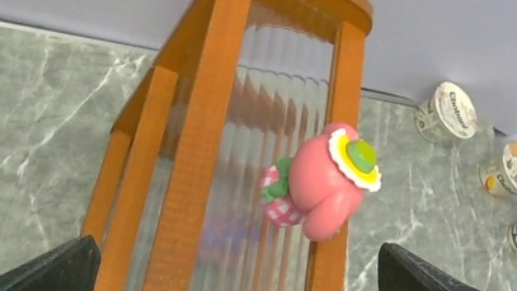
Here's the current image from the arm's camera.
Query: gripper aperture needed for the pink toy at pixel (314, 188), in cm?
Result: About 3.7 cm across.
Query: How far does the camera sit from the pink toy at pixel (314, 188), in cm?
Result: The pink toy at pixel (314, 188) sits about 22.4 cm away.
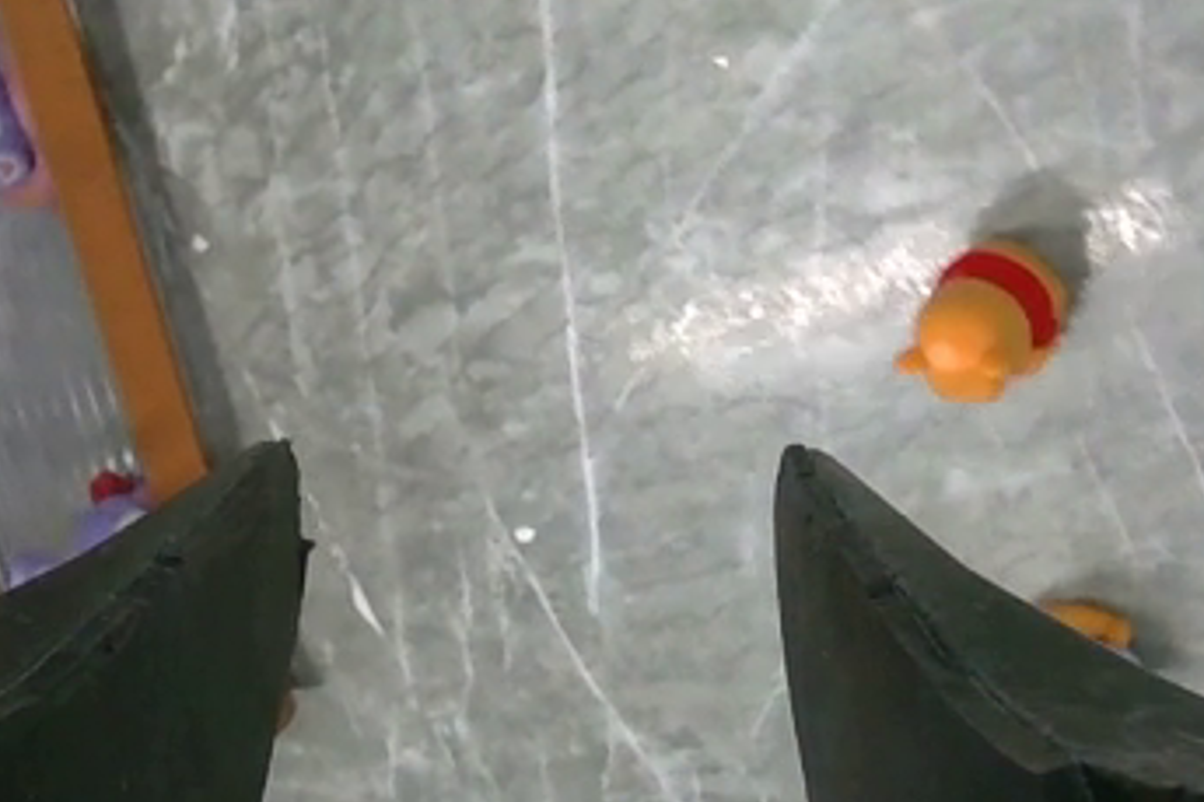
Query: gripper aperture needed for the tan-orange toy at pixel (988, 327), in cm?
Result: About 2.8 cm across.
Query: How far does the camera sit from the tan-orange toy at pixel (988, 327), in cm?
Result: The tan-orange toy at pixel (988, 327) sits about 28.4 cm away.
